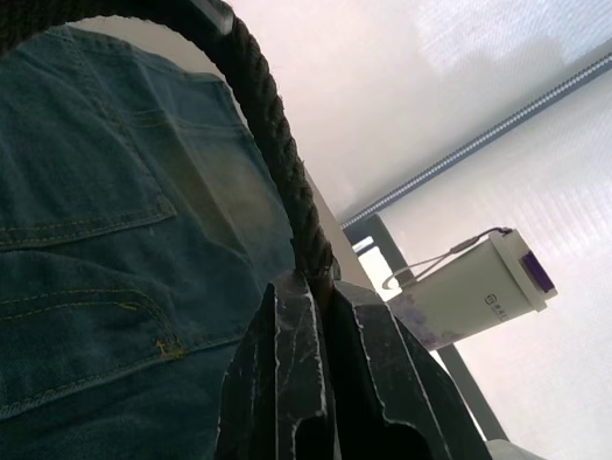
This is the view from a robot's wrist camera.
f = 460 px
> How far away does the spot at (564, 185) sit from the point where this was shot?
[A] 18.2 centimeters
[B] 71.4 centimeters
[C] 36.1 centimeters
[B]
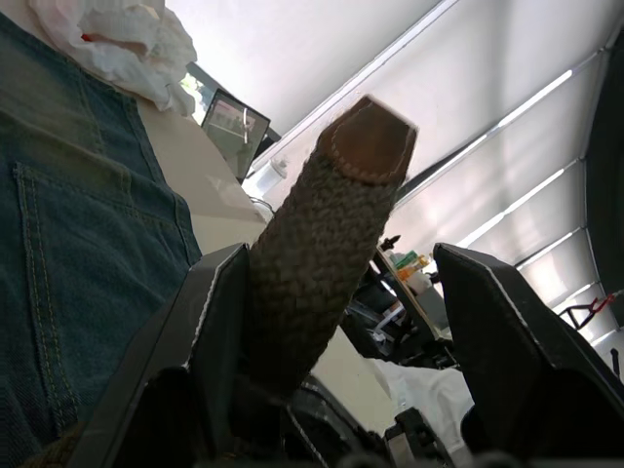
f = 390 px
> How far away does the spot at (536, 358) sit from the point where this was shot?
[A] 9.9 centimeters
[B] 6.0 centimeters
[B]
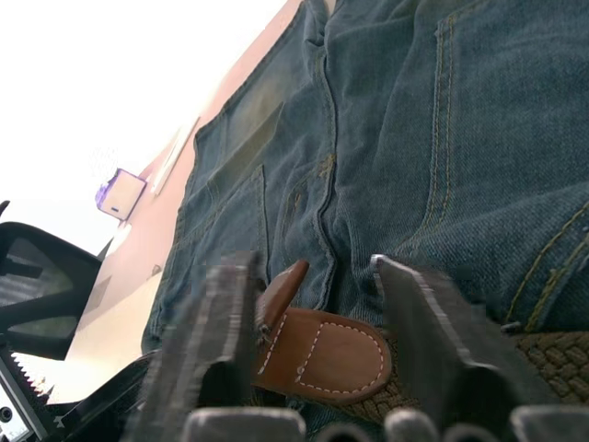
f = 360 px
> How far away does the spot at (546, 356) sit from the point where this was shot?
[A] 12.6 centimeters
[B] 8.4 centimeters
[B]
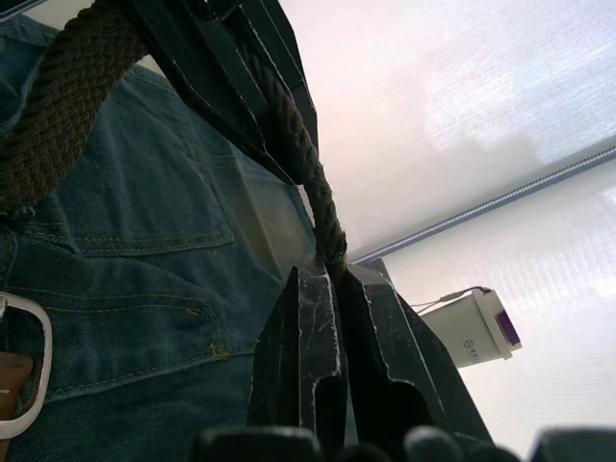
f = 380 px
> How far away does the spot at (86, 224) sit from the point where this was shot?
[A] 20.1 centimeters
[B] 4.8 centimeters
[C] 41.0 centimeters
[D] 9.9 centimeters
[A]
